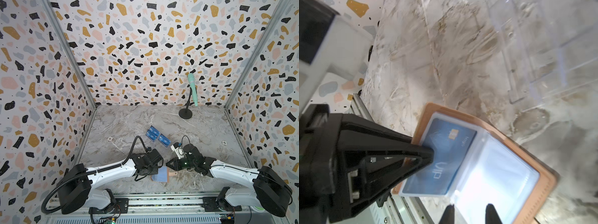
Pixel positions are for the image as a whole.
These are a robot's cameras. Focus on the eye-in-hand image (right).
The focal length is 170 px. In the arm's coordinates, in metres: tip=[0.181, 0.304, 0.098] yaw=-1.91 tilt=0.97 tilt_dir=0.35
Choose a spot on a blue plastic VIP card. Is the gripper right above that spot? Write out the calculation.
Blue plastic VIP card: at (441, 156)
Where the gripper would land: (529, 192)
Error right in the picture ~ -0.079 m
Error up in the picture ~ 0.031 m
Picture right, in the arm's axes = (cos(yaw), sin(yaw)) = (cos(-1.91), sin(-1.91)) = (-0.333, -0.943)
Picture up, in the arm's axes = (-sin(yaw), cos(yaw)) = (0.943, -0.333)
Move = error right * picture right + error up * picture up = -0.079 * (-0.333, -0.943) + 0.031 * (0.943, -0.333) = (0.056, 0.064) m
New position = tip + move = (0.181, 0.304) + (0.056, 0.064) = (0.237, 0.368) m
Distance to move = sqrt(0.056**2 + 0.064**2) = 0.085 m
Lined up (within 0.02 m)? 0.085 >= 0.02, so no
